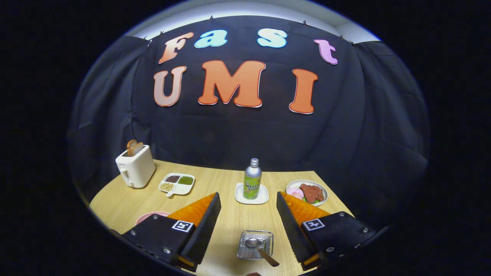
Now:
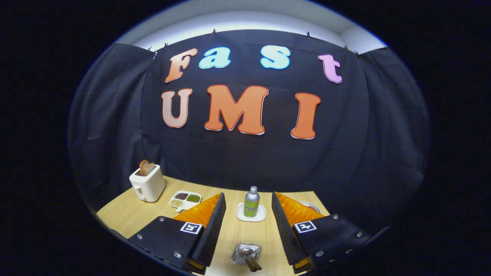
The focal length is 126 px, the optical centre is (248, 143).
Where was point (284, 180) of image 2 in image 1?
[282, 159]
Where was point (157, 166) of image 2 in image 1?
[146, 146]
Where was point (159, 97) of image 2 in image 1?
[151, 78]
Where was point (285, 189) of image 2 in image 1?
[284, 168]
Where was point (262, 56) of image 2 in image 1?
[259, 37]
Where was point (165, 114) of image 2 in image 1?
[156, 94]
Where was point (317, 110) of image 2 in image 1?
[314, 86]
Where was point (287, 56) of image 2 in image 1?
[284, 38]
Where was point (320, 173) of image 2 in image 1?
[320, 152]
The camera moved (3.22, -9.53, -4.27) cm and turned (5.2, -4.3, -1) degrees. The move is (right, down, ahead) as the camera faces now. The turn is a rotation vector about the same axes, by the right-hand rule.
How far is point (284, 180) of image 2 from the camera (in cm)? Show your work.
In image 1: (282, 159)
Lens distortion: too large to triangulate
Estimated depth ≈ 74.9 cm
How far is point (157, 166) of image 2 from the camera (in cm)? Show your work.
In image 1: (146, 146)
Lens distortion: too large to triangulate
Estimated depth ≈ 56.2 cm
